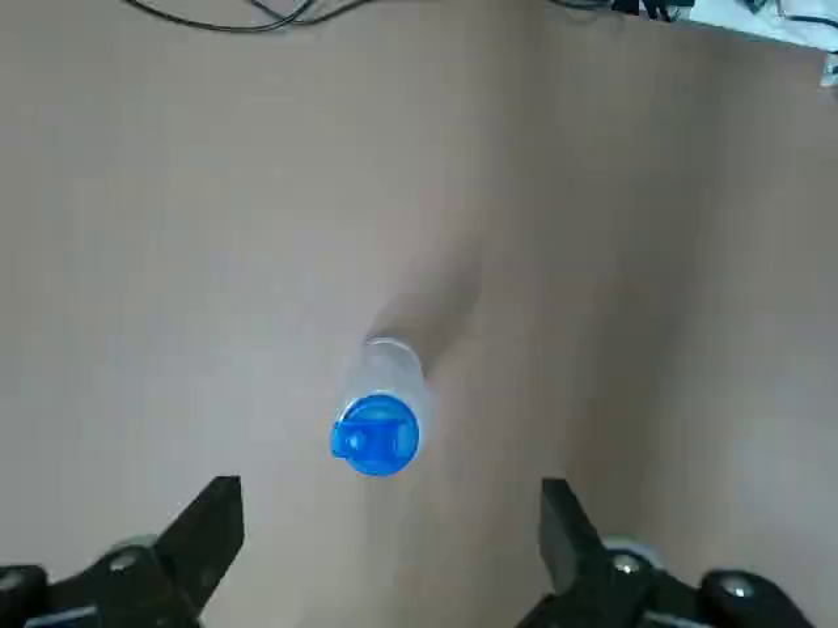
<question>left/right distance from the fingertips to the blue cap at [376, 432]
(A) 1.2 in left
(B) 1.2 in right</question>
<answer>(A)</answer>
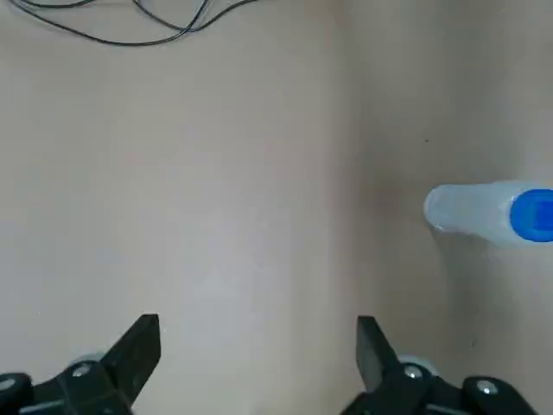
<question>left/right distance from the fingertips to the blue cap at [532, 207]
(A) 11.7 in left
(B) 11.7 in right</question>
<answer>(B)</answer>
